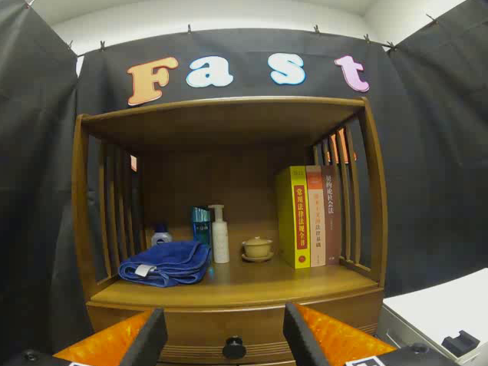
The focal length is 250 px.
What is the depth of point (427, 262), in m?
1.033
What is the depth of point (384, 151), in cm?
108.1
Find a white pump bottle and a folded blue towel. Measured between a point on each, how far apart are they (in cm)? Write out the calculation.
White pump bottle: at (220, 234), depth ≈ 72.8 cm
Folded blue towel: at (166, 263), depth ≈ 52.7 cm
Offset in the image plane ≈ 12.8 cm
Depth offset = 72.8 - 52.7 = 20.1 cm
Total distance = √(offset in the image plane² + depth offset²) = √(12.8² + 20.1²) = 23.8 cm
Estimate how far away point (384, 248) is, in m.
0.391
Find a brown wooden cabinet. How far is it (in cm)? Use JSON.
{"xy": [229, 284], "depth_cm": 51.0}
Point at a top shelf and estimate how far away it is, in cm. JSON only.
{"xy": [225, 110], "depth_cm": 45.4}
